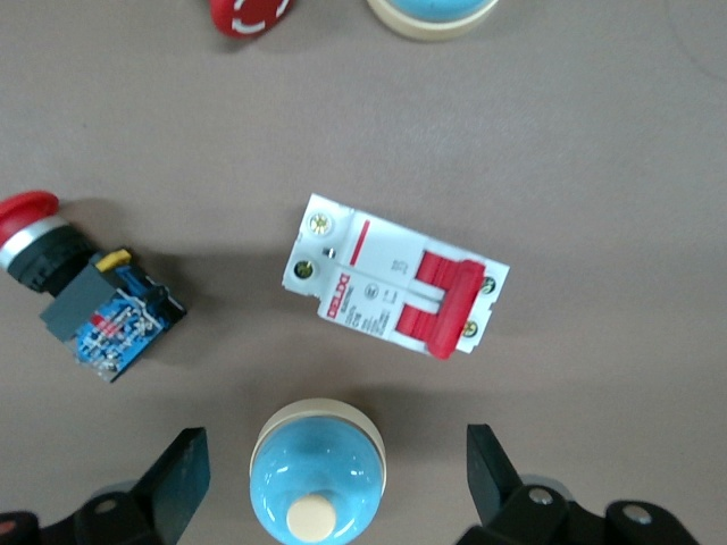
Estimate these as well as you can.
If this photo were mirrored top-to-bottom, would the blue bell appear on the right or left of the red pushbutton switch?
A) right
B) left
A
Are both of these false from the camera's view: 'the red pushbutton switch is left of the gripper' and 'the gripper is right of the red pushbutton switch'?
A) yes
B) no
B
Scanning this photo from top to bottom, which of the red pushbutton switch or the blue bell do you reach last?
A) the red pushbutton switch
B) the blue bell
B
